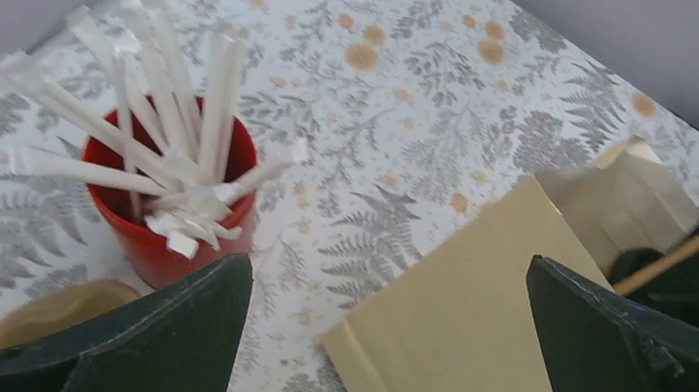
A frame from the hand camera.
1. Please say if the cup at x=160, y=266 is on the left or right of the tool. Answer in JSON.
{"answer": "left"}
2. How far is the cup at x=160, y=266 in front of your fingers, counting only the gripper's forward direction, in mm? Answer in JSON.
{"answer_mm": 114}
